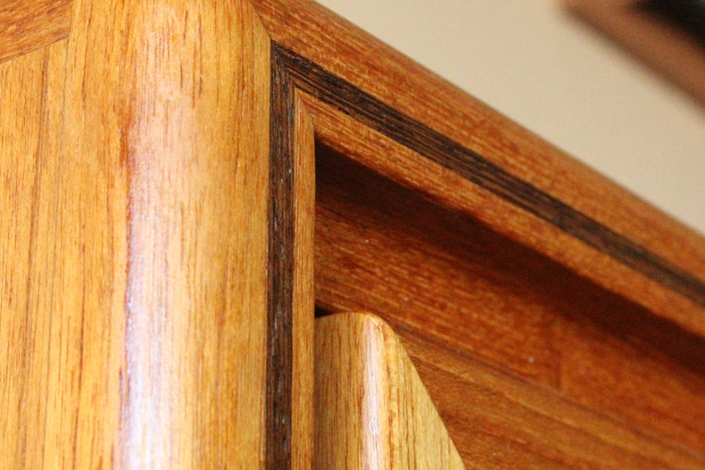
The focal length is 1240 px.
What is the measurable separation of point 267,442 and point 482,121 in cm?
14

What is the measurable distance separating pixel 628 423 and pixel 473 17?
2.31 ft

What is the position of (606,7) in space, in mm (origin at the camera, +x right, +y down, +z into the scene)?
(261, -234, 1280)

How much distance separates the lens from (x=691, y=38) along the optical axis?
1422 millimetres

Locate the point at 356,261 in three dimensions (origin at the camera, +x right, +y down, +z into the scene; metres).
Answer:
(0.00, 0.01, 0.35)

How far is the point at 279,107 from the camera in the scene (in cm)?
30

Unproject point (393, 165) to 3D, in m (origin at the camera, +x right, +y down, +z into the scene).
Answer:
(0.01, -0.02, 0.33)

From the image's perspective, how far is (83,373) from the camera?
0.86 ft

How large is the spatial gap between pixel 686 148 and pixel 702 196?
57 mm

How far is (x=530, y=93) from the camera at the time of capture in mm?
1146

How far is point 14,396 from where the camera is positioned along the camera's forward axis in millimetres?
278

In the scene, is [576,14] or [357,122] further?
[576,14]

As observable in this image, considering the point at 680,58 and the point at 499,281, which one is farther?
the point at 680,58

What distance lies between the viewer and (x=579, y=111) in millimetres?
1214

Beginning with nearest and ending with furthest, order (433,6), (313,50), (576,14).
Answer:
(313,50) → (433,6) → (576,14)

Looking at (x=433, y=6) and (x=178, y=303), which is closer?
(x=178, y=303)

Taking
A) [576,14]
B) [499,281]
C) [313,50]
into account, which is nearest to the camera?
[313,50]

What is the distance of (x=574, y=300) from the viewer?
427 millimetres

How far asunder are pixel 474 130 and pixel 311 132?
2.9 inches

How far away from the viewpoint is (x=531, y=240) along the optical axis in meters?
0.38

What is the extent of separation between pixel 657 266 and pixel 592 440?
68mm

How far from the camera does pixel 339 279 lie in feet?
1.11

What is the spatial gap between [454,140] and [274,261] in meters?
0.09
